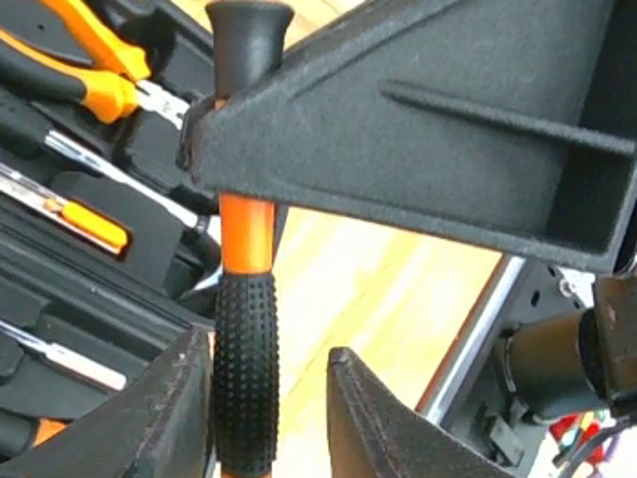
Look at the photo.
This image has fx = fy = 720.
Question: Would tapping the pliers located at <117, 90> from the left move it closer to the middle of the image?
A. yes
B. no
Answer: A

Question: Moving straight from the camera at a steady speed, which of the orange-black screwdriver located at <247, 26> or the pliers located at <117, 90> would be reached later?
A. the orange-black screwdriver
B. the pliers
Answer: B

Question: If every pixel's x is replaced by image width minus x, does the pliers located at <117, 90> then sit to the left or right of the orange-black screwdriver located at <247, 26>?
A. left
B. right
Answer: B

